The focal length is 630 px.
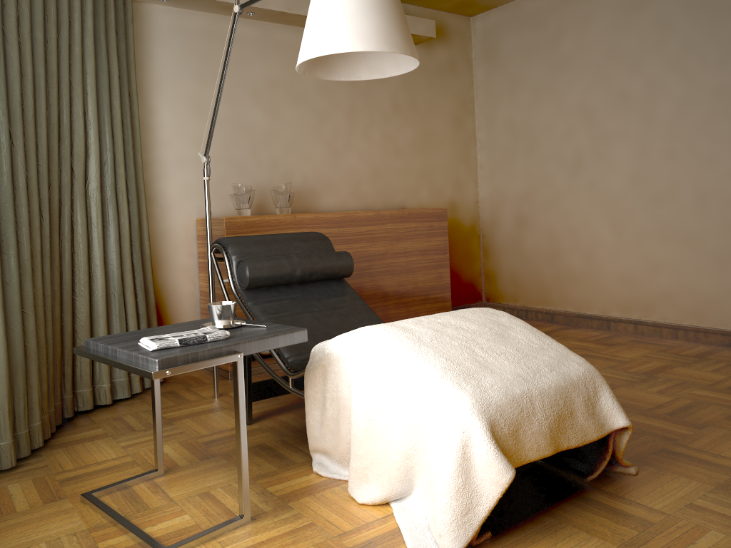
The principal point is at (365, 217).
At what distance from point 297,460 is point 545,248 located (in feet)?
9.88

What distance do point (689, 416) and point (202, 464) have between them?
1.92m

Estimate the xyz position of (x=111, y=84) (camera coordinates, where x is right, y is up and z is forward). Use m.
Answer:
(-1.29, 0.67, 3.20)

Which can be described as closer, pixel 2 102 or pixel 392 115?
pixel 2 102

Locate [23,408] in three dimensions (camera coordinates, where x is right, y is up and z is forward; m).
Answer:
(-1.29, -0.72, 2.38)

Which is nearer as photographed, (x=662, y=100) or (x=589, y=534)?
(x=589, y=534)

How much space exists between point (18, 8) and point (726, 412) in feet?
10.8

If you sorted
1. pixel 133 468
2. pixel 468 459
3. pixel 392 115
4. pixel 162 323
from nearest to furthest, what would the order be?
pixel 468 459 → pixel 133 468 → pixel 162 323 → pixel 392 115

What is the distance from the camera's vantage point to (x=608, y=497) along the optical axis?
6.16ft

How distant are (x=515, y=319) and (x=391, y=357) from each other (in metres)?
0.56

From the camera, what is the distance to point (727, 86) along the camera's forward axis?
366 cm

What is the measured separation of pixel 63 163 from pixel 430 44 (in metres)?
3.06

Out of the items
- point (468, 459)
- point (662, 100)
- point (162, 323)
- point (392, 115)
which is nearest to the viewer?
point (468, 459)

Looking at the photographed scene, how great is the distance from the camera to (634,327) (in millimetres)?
4182

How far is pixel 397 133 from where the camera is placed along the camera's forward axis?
4.77 metres

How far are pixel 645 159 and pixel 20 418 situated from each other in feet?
12.2

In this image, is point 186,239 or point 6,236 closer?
point 6,236

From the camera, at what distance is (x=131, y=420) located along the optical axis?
2.83 meters

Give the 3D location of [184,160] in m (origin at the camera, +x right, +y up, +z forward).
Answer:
(-1.09, 0.34, 3.79)

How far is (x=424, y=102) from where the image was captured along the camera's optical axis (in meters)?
4.93

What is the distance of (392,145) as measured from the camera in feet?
15.5

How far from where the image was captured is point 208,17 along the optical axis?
3.90m

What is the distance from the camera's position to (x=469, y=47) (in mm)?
5241
